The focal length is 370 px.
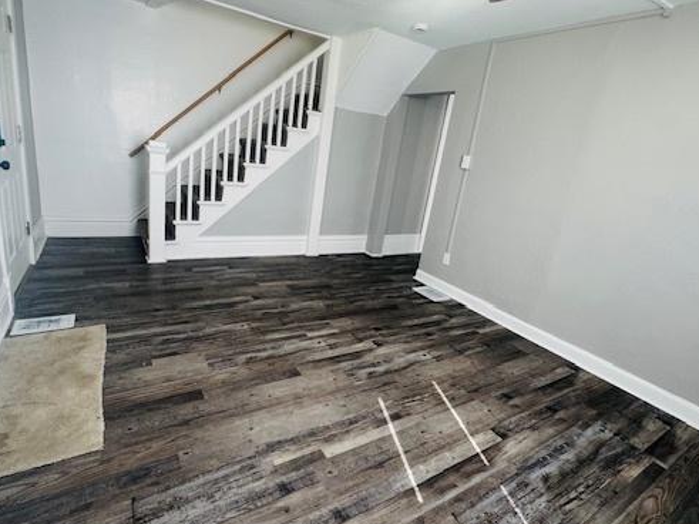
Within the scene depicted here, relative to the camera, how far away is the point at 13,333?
215 centimetres

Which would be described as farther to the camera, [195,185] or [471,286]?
[195,185]

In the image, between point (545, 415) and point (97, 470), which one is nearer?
point (97, 470)

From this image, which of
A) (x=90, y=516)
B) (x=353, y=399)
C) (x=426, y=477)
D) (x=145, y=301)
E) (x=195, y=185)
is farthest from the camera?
(x=195, y=185)

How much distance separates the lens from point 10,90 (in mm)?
2661

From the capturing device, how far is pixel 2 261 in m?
2.19

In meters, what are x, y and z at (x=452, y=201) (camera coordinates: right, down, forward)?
(0.98, -0.60, 3.63)

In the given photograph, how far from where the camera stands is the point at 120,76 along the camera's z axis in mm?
3636

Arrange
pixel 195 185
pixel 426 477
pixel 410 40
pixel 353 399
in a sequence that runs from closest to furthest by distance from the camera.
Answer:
pixel 426 477 < pixel 353 399 < pixel 410 40 < pixel 195 185

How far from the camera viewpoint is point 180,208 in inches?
141

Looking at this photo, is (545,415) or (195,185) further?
(195,185)

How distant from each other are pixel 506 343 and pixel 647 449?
1014 millimetres

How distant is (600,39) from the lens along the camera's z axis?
2.54 meters

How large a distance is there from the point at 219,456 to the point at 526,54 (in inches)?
135

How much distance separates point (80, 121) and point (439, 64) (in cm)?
366

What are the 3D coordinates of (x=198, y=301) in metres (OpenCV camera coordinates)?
(-1.18, 0.30, 2.85)

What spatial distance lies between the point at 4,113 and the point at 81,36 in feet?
4.76

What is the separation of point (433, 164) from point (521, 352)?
266 centimetres

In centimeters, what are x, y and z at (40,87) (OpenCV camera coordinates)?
(-297, -168, 336)

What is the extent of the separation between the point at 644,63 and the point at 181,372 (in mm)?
3344

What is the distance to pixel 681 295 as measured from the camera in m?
2.30

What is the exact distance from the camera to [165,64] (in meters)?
3.80

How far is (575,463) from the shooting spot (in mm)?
1844
